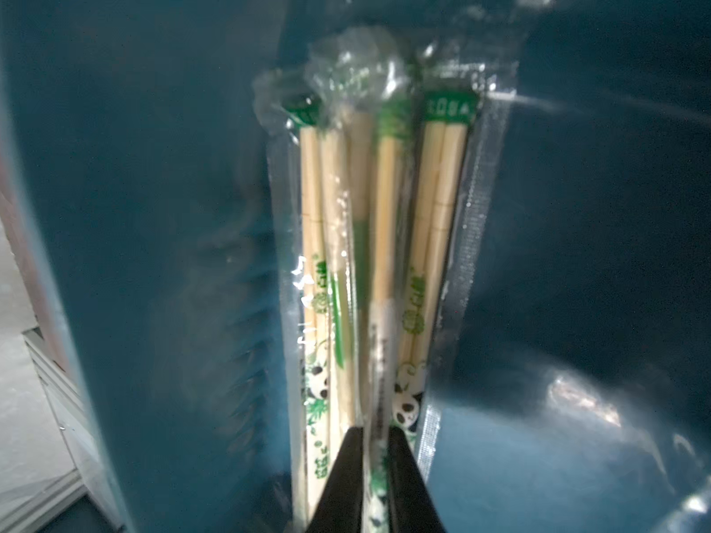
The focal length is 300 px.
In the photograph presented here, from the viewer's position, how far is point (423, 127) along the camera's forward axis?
2.80 inches

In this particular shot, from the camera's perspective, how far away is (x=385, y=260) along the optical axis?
0.078 m

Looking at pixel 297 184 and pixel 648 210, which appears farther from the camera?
pixel 297 184

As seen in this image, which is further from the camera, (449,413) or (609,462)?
(449,413)

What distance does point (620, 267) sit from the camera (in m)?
0.066

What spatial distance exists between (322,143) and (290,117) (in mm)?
13

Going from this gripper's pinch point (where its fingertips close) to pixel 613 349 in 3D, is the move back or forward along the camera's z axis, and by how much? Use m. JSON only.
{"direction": "back", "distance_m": 0.023}

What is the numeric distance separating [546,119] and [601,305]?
0.145 ft

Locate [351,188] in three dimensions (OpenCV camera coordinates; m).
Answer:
(-0.001, -0.018, 0.077)

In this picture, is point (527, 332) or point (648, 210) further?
point (527, 332)

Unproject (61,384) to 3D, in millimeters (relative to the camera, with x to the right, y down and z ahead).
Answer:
(-368, 139, 398)

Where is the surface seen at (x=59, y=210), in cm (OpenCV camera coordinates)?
(-5.6, -1.0, 6.1)

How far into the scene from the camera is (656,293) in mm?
64

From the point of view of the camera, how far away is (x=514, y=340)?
8.4 cm

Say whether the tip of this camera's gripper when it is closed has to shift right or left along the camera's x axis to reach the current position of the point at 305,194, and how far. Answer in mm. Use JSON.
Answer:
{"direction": "left", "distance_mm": 20}

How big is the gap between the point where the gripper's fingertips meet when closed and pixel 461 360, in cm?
3.6

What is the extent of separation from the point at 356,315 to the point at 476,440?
6.2 cm

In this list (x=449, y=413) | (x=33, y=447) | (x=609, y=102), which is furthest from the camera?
(x=33, y=447)

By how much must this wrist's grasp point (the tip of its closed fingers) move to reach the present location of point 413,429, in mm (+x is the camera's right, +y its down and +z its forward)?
(13, 0, 4)

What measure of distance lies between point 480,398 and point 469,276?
42 millimetres

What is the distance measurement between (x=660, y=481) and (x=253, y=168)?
0.457ft

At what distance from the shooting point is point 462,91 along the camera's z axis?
67 millimetres

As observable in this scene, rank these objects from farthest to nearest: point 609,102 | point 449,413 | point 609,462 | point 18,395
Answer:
point 18,395 → point 449,413 → point 609,462 → point 609,102

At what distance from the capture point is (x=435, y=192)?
0.245 ft

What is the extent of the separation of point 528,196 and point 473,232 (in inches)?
0.60

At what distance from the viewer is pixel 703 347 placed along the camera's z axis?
0.062m

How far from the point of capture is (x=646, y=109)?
0.182 feet
